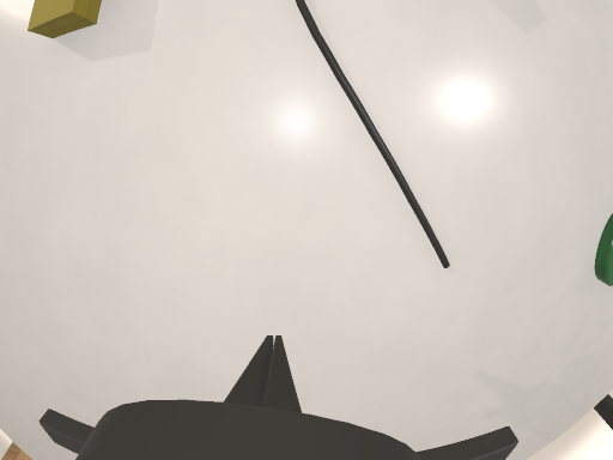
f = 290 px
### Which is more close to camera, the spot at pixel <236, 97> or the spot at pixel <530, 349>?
spot at pixel <236, 97>

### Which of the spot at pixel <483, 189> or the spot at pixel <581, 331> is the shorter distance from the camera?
spot at pixel <483, 189>

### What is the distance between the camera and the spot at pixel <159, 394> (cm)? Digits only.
21.1

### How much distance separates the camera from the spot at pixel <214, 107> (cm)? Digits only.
14.7

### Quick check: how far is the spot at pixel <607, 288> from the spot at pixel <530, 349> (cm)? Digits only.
15.2

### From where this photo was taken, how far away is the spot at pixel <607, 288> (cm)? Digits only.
21.6

